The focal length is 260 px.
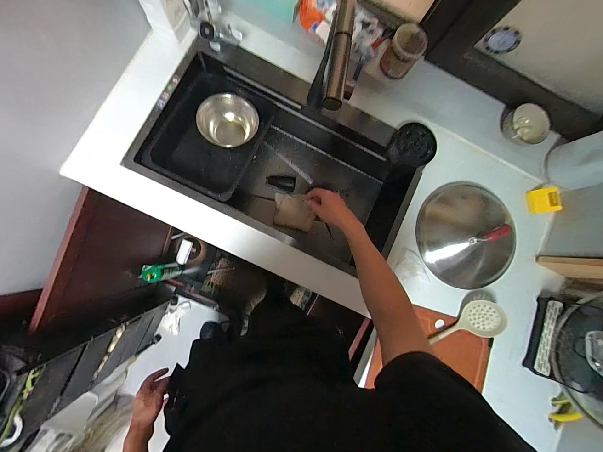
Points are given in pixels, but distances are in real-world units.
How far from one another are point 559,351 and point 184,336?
1.542m

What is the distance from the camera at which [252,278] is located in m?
1.497

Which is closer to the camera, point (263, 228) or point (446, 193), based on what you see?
point (263, 228)

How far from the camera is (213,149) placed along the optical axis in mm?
796

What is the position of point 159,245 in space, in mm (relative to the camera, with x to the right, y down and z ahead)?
(-674, 90, 1215)

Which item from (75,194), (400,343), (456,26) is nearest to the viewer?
(400,343)

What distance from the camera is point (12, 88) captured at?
0.517 meters

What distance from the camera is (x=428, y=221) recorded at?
716 mm

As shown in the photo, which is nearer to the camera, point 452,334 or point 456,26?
point 456,26

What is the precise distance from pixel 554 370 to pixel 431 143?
2.373 feet

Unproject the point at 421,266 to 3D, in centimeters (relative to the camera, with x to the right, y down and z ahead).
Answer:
(33.9, 11.3, 72.3)

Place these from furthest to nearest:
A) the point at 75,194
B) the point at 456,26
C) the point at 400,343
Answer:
1. the point at 75,194
2. the point at 456,26
3. the point at 400,343

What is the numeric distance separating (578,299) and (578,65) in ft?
2.000

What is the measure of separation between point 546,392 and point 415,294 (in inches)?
18.81

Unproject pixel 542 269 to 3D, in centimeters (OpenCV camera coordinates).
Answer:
(73.3, 13.2, 78.1)

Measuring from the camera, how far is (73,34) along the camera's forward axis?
0.561 meters

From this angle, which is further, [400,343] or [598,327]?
[598,327]

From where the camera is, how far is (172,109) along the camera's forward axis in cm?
69.0

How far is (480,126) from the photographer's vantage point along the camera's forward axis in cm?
85.8

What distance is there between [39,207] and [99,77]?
0.359 meters

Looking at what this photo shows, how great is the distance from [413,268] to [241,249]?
0.478 m

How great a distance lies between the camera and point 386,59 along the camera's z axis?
0.697 metres

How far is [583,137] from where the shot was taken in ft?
2.253
